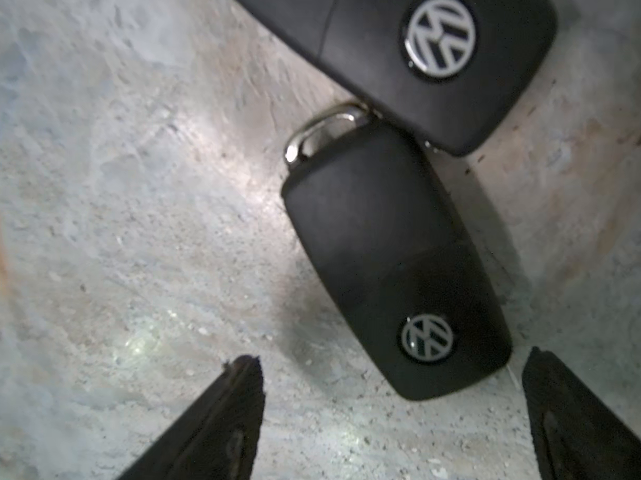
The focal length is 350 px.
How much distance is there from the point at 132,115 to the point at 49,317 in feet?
0.211

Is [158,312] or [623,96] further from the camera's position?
[158,312]

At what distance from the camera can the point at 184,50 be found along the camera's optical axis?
3.68 inches

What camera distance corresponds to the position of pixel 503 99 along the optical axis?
0.216ft

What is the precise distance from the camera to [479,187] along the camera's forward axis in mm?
86

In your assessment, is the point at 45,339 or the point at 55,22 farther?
the point at 45,339

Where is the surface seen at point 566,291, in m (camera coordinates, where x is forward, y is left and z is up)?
(0.088, -0.068, -0.013)

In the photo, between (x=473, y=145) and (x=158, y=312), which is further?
(x=158, y=312)

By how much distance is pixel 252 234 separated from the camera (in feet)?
0.338

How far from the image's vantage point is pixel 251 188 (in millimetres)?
99

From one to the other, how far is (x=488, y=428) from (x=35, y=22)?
0.160 metres

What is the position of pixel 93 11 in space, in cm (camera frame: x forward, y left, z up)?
(9.6, 5.4, 5.3)

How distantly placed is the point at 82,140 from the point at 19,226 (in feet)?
0.105

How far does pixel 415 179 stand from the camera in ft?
0.255

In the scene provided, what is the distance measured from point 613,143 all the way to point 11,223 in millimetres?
164

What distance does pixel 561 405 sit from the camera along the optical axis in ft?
0.240

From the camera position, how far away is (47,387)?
0.131 metres
